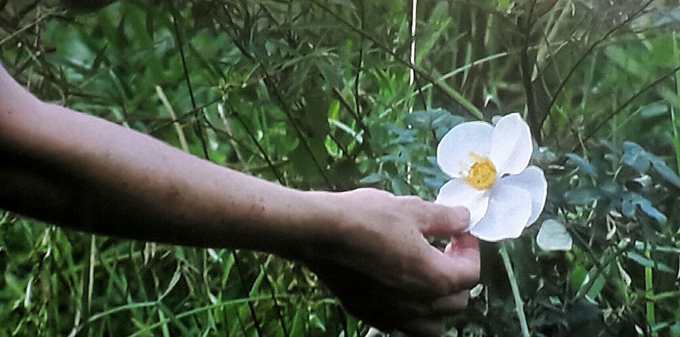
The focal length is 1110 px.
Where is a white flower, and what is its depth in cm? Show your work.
Location: (493, 176)
Opposite edges: (471, 121), (515, 236)
Size in the image = sqrt((515 - 471)**2 + (236 - 121)**2) = 123 px
True size ~ 9.5 cm
Depth = focal length * true size / size in the image = 1110 * 9.5 / 123 = 85.7 cm
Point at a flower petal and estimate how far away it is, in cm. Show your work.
Location: (504, 213)
Opposite edges: (483, 239), (524, 189)
Size in the image = sqrt((524 - 483)**2 + (239 - 189)**2) = 65 px
True size ~ 5.0 cm
Depth = focal length * true size / size in the image = 1110 * 5.0 / 65 = 85.4 cm
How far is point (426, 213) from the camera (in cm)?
85.6
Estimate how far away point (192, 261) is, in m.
0.881
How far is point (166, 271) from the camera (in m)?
0.894
